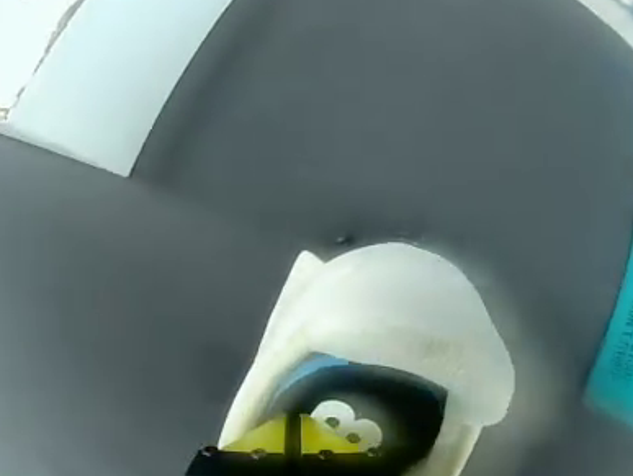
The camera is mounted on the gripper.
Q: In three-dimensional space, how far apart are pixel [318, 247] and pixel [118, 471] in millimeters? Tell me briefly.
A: About 202 millimetres apart.
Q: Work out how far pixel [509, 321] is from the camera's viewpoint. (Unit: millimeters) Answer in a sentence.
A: I'd say 167 millimetres.
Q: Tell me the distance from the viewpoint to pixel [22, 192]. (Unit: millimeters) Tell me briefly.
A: 190 millimetres from the camera.
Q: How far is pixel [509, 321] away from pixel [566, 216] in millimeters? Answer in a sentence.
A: My estimate is 76 millimetres.
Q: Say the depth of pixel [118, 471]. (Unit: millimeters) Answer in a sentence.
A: It's about 165 millimetres away.
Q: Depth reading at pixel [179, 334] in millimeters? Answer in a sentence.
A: It's roughly 173 millimetres from the lens.
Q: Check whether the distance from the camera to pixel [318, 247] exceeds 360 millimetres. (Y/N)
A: N.
